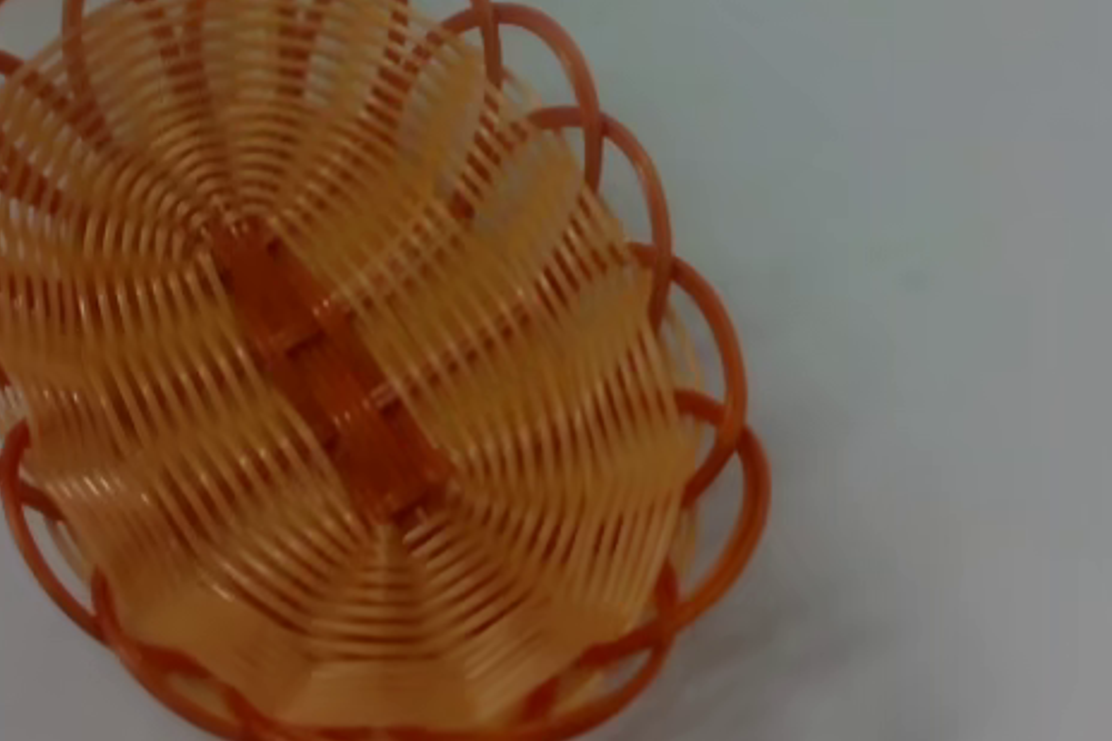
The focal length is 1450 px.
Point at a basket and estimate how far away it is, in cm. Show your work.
Position in the image: (365, 442)
Opposite edges: (0, 499), (656, 171)
Size in pixels = sqrt((656 - 0)**2 + (499 - 171)**2) = 733 px
Actual size ~ 12.1 cm
Depth = focal length * actual size / size in pixels = 1450 * 12.1 / 733 = 23.9 cm
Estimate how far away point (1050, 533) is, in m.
0.26
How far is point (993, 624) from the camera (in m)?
0.25
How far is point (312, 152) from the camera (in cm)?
29.5
